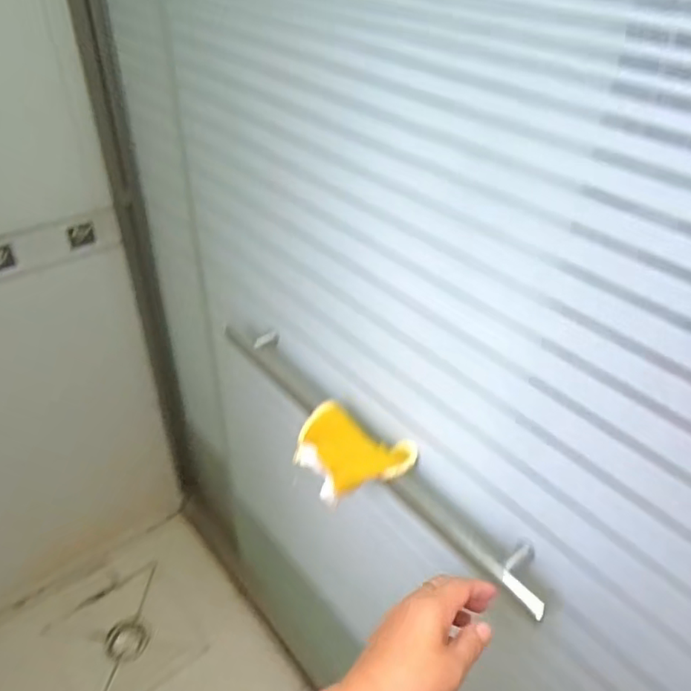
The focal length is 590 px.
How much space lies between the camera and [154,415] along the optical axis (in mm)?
1712

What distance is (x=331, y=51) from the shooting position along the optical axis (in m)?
0.545

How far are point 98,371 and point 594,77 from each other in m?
1.444

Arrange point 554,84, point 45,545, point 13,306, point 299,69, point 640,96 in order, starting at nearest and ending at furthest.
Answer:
1. point 640,96
2. point 554,84
3. point 299,69
4. point 13,306
5. point 45,545

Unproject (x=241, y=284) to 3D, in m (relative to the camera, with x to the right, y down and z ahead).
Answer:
(-0.147, -0.086, 0.838)

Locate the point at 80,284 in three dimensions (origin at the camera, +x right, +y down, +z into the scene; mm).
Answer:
(-615, -141, 1381)

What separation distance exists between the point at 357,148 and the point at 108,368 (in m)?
1.202

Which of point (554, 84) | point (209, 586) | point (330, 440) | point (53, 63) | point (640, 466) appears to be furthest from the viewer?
point (209, 586)

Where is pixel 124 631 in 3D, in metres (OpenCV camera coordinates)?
(-0.532, 0.689, 1.430)

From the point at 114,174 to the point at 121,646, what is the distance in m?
1.090

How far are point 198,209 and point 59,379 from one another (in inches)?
33.51

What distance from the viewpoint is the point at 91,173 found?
1051 millimetres

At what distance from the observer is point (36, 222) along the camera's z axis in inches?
39.74

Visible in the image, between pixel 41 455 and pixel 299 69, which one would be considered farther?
pixel 41 455

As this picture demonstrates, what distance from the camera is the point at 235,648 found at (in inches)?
54.34

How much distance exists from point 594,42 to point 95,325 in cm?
135.9

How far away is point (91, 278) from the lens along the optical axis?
1391 millimetres

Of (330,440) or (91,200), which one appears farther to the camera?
(91,200)

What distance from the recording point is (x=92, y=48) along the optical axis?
0.911 meters

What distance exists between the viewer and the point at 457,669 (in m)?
0.407

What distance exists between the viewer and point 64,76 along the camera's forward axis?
3.112ft

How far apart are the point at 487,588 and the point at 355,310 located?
1.065 ft

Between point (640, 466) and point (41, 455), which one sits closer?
point (640, 466)
